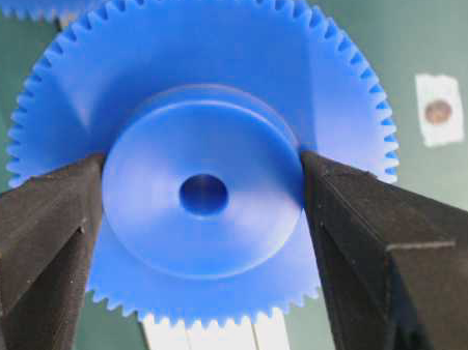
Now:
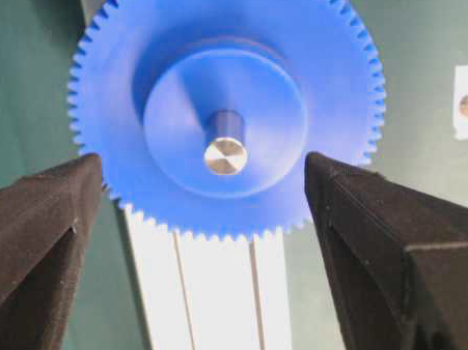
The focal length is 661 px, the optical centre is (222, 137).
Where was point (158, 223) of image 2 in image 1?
moved
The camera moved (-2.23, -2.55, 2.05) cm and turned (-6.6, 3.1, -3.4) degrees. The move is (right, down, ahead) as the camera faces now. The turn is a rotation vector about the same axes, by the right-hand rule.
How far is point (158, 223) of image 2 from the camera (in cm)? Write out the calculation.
In image 1: it moved, so can't triangulate
Estimated depth ~ 22.6 cm
